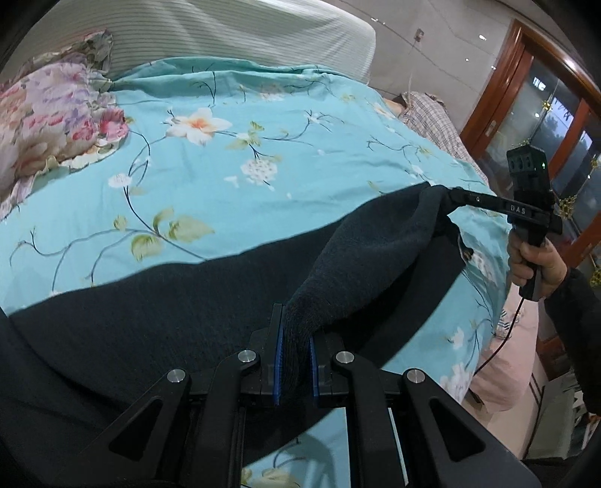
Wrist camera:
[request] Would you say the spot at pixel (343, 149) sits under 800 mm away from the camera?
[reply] Yes
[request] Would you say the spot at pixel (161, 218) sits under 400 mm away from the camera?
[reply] Yes
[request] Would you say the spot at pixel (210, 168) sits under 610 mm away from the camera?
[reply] Yes
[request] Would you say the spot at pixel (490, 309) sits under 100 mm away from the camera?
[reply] No
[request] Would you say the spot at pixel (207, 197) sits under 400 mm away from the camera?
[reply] Yes
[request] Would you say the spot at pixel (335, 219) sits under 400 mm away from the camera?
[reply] Yes
